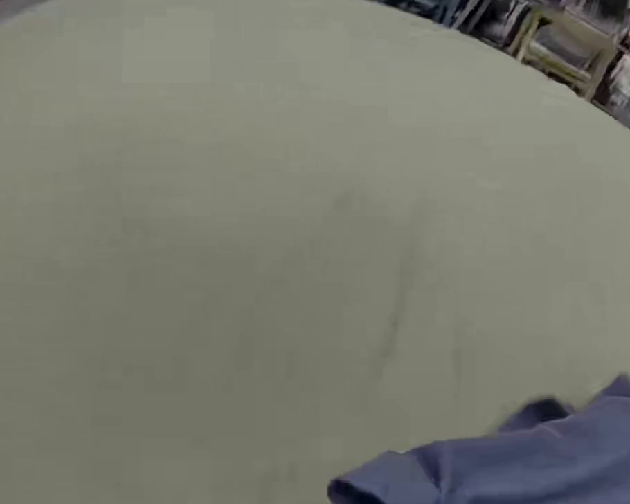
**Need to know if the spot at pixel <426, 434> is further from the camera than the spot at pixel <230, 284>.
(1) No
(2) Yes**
1

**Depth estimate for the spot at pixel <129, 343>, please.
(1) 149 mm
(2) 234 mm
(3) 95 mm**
1

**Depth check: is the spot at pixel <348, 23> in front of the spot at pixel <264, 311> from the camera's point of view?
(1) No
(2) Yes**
1

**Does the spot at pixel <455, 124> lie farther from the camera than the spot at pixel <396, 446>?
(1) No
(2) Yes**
2

